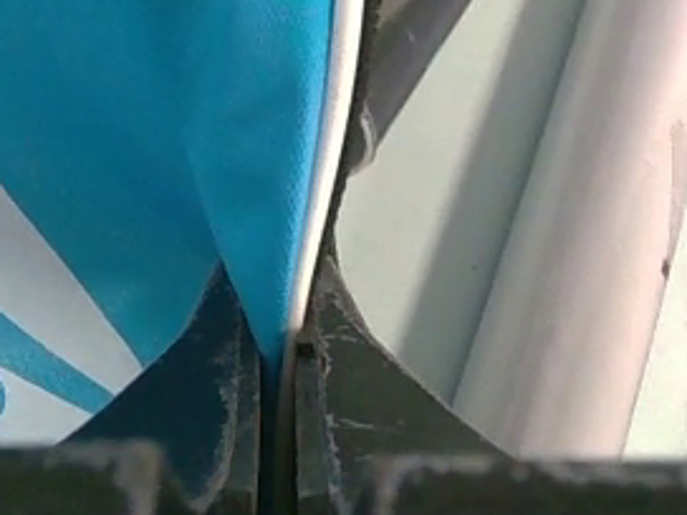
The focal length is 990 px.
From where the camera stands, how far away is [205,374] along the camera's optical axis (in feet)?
0.32

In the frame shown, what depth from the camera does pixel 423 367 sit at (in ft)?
1.29

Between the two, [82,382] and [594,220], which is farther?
[594,220]

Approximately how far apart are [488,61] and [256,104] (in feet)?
1.08

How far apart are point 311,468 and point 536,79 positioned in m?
0.39

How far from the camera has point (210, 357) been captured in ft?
0.33

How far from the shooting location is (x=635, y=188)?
39.1cm

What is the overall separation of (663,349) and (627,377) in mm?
128

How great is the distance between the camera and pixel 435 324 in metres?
0.40

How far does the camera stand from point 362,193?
0.38 meters

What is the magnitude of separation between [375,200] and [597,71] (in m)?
0.11

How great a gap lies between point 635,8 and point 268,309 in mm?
350

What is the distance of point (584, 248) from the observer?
1.248ft

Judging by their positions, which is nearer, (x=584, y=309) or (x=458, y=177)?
(x=584, y=309)

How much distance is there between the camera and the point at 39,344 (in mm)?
242

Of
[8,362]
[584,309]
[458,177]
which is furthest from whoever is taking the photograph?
[458,177]

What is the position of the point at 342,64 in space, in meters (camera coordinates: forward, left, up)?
(0.105, 0.000, 0.021)

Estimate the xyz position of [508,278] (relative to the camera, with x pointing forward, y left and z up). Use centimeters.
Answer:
(39.1, -6.4, -0.8)

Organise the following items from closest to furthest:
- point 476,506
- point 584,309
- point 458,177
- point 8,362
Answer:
1. point 476,506
2. point 8,362
3. point 584,309
4. point 458,177

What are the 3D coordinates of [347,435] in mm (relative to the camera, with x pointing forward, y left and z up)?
(82, 0, -14)

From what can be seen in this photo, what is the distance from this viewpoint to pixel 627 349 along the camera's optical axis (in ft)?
1.25

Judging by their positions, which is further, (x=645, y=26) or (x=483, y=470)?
(x=645, y=26)

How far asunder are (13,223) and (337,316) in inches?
5.58
